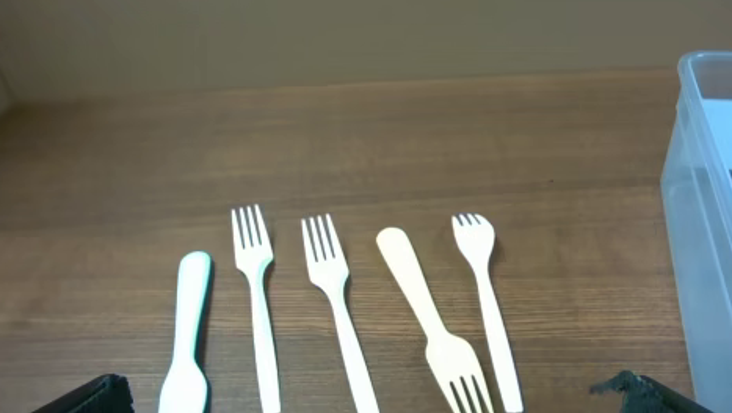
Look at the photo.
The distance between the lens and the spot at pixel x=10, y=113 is 63.5 centimeters.
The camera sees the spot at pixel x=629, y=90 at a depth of 53.3 centimeters.
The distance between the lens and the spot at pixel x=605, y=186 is 40.3 centimeters.
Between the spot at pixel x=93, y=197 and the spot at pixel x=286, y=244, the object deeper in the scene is the spot at pixel x=93, y=197.
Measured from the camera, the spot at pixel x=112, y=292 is 35.8 centimeters away.
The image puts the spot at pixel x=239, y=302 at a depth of 33.9 centimeters.
